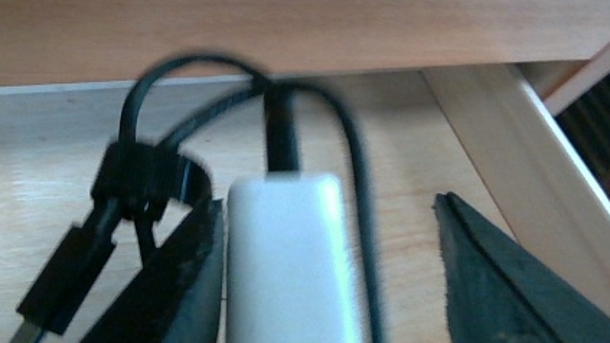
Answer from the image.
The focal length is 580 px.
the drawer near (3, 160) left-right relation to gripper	left
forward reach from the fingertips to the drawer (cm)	15.8
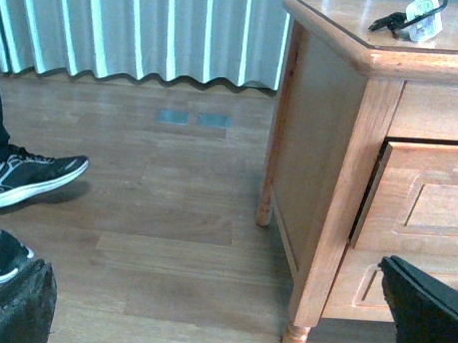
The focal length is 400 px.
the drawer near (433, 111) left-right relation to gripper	right
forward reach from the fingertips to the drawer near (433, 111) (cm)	32.0
